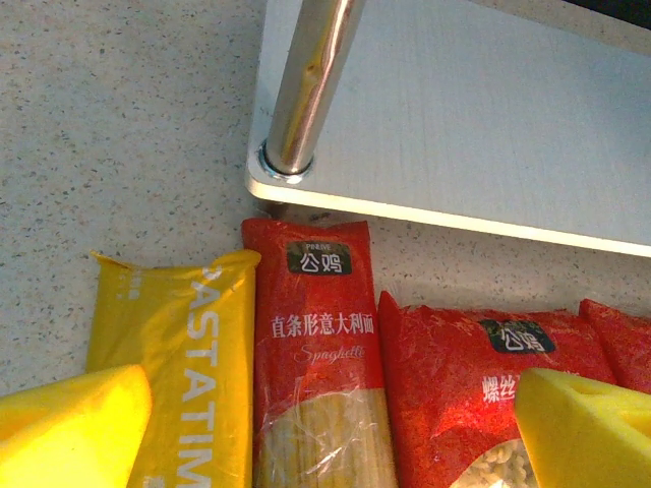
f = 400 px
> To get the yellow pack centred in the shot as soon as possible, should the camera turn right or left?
left
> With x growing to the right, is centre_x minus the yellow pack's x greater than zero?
yes
